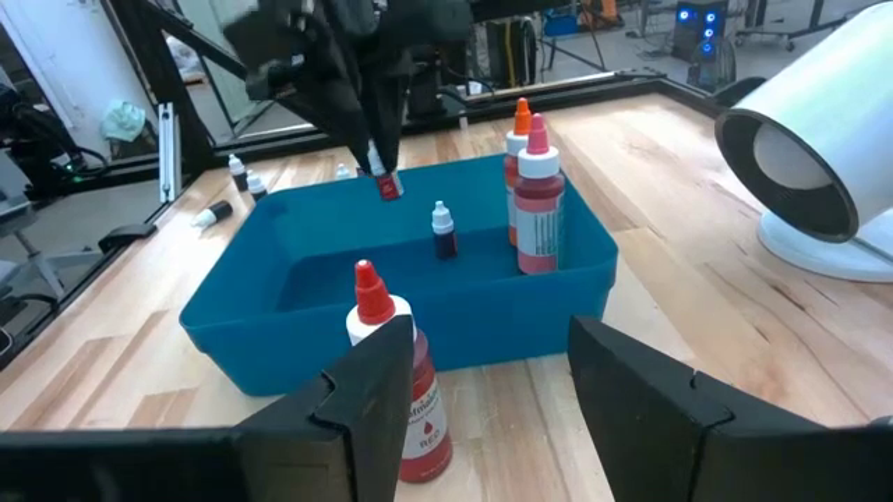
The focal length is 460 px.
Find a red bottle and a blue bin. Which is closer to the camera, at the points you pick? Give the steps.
Red bottle: at (537, 188), depth ~ 30.8 cm
Blue bin: at (286, 251), depth ~ 41.6 cm
Compare the depths: 30.8 < 41.6
Closer to the camera: red bottle
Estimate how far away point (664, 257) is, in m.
0.351
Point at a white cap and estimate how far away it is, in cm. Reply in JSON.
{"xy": [441, 221], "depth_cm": 37.3}
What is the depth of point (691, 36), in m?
3.159
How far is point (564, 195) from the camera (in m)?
0.321
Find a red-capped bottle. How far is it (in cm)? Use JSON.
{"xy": [426, 459], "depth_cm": 21.6}
